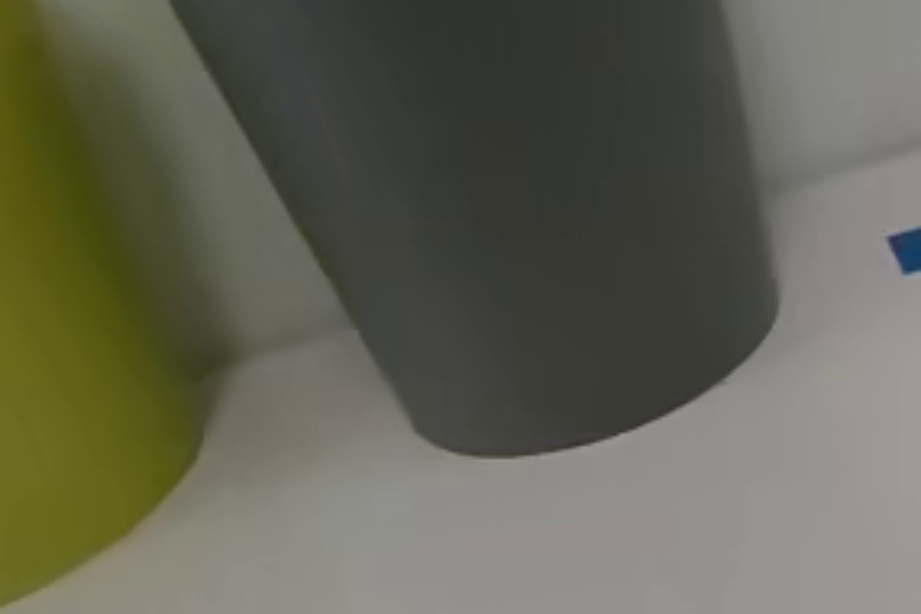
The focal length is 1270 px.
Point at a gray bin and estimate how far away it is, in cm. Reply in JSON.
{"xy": [492, 53], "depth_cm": 38.0}
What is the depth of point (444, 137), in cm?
39.0
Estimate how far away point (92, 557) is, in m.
0.489
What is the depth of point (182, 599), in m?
0.438
